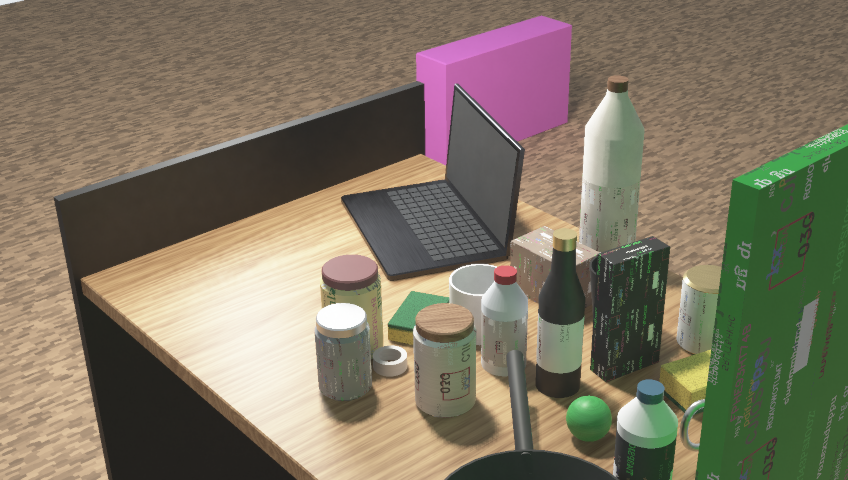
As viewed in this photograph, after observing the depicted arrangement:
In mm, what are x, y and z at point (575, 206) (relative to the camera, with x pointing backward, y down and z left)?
(-3473, -103, -464)

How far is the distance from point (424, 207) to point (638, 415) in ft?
2.551

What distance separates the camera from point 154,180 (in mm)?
1822

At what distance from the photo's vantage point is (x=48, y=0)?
18.027ft

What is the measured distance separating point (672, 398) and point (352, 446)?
0.424 m

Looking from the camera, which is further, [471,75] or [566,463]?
[471,75]

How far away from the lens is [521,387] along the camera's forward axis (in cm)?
141.7

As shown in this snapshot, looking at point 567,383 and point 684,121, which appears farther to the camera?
point 684,121

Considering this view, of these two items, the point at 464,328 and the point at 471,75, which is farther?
the point at 471,75

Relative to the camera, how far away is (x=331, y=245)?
1.879 meters

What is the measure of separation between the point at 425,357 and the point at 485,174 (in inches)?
20.85

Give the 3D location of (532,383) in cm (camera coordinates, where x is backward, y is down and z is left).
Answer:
(-153.0, 19.4, -14.7)

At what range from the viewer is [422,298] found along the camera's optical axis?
65.81 inches

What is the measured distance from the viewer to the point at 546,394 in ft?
4.937

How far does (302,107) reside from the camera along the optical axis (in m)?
4.222

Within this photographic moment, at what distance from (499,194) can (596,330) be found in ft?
1.255

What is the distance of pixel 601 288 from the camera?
1.479 meters

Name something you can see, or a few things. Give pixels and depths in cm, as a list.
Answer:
- box (629, 307): 148.9 cm
- jar (445, 360): 141.7 cm
